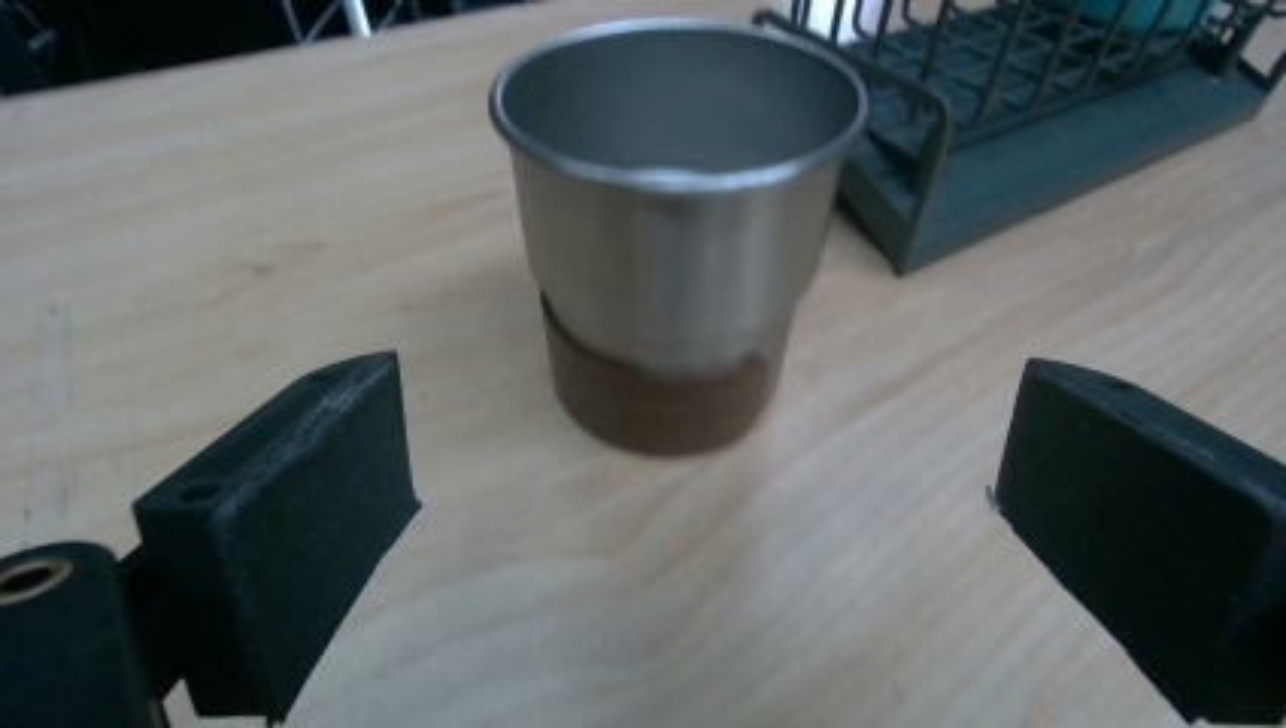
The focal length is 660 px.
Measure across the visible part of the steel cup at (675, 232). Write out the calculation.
True size ≈ 6.5 cm
Endpoints: (516, 180), (810, 276)
Size in pixels = √((810 − 516)² + (276 − 180)²) = 309 px
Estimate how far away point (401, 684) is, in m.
0.137
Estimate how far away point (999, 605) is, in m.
0.148
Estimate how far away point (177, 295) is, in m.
0.221
